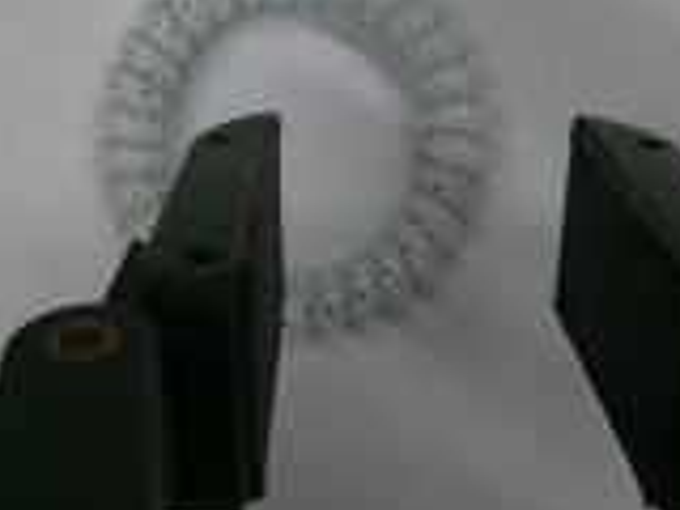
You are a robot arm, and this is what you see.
Prompt: What's the range from the camera to the spot at (656, 439)?
Options: 7.6 cm | 3.6 cm
Response: 7.6 cm

Prompt: Which one's nearer, the spot at (422, 214) or the spot at (150, 371)?
Options: the spot at (422, 214) | the spot at (150, 371)
Response: the spot at (150, 371)

Prompt: Tell me the distance from the viewpoint to the spot at (456, 36).
Options: 26.9 cm | 127.3 cm | 12.4 cm | 58.5 cm
Response: 12.4 cm

Prompt: How far apart, point to point, are the spot at (299, 269) and the spot at (656, 439)?
Options: 12.5 cm | 6.1 cm | 3.0 cm
Response: 6.1 cm

Prompt: So how far away from us is the spot at (354, 53) in this picture?
Options: 12.5 cm | 6.6 cm
Response: 12.5 cm

Prompt: Is the spot at (401, 78) more than 20 cm from where the picture was taken?
Options: No | Yes
Response: No

Prompt: If you stretched a string from the spot at (150, 371) straight to the spot at (456, 36), how long would it be?
Options: 1.8 cm | 14.9 cm | 7.4 cm | 3.7 cm
Response: 7.4 cm

Prompt: Guess how far the spot at (299, 269) is from the lens.
Options: 12.8 cm | 18.1 cm | 25.7 cm
Response: 12.8 cm

